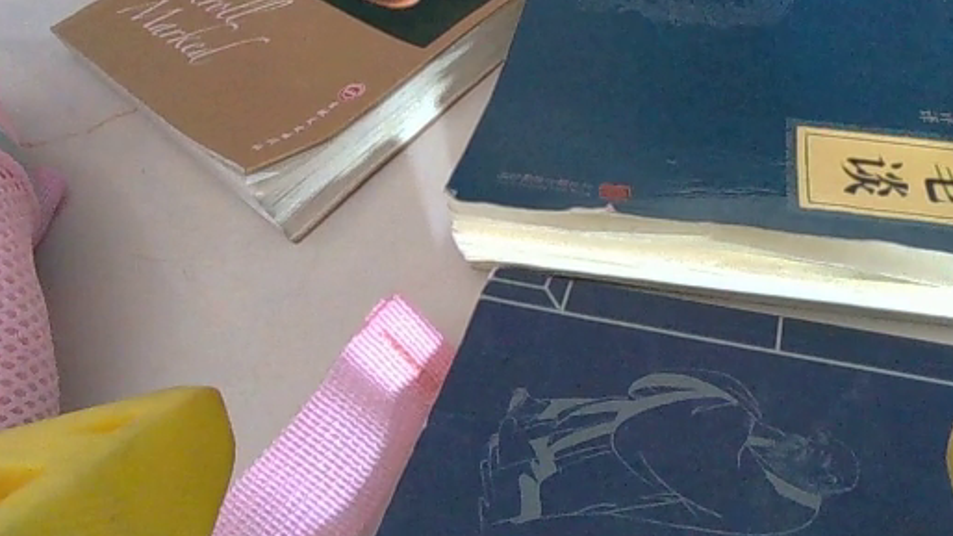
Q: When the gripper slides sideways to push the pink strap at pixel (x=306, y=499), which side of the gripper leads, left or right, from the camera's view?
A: left
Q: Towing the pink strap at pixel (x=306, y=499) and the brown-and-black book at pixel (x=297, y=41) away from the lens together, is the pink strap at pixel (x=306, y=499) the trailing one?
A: yes
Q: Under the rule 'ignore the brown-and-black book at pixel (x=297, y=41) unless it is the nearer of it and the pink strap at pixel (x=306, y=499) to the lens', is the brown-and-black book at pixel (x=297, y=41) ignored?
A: yes
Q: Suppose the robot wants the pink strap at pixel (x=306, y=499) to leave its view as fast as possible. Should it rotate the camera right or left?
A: right
